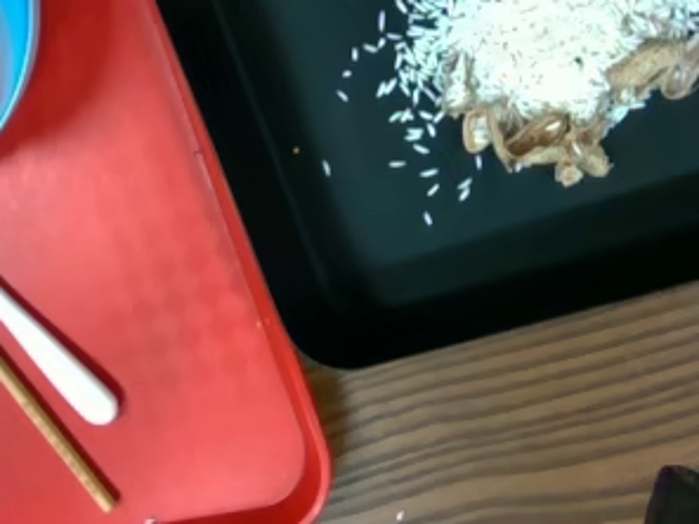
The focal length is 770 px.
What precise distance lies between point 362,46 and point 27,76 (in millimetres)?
148

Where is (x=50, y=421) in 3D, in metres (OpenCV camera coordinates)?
(-0.155, 0.083, 0.389)

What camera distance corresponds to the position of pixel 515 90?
11.86 inches

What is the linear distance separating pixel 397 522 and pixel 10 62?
0.274m

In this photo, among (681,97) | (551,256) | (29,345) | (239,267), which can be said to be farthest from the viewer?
(29,345)

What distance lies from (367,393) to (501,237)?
9.5 cm

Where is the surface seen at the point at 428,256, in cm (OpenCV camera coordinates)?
(3.3, -0.3, 33.1)

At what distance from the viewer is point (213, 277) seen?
35.1 centimetres

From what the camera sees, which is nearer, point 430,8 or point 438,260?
point 430,8

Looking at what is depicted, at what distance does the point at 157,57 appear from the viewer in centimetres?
32.6

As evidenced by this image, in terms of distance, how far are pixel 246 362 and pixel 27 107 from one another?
15.8cm

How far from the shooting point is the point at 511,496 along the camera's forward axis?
359mm

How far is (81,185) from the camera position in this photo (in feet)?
1.149

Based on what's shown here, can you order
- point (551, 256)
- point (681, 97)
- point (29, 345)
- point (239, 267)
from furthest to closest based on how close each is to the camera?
point (29, 345) > point (239, 267) > point (551, 256) > point (681, 97)

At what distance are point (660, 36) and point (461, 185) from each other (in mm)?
91

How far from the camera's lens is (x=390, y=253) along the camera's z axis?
1.096ft

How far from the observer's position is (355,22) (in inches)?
12.11

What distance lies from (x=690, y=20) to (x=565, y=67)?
1.81 inches

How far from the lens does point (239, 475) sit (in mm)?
380

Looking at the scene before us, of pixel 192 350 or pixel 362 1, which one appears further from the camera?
pixel 192 350

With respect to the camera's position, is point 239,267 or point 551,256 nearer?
point 551,256

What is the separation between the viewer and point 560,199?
1.031ft

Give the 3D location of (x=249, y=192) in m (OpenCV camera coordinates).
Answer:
(-0.042, -0.029, 0.314)
